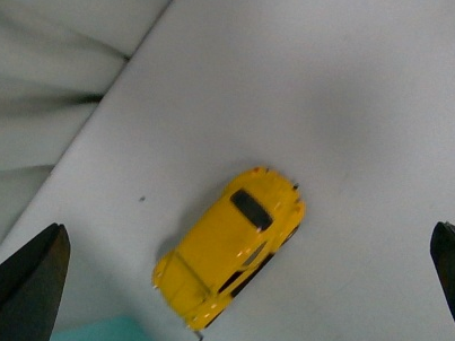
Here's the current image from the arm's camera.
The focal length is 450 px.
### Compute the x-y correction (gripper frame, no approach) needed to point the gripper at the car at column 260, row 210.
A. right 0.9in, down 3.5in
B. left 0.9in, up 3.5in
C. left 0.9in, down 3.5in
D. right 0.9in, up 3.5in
A

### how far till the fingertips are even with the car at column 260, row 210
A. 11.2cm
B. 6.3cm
A

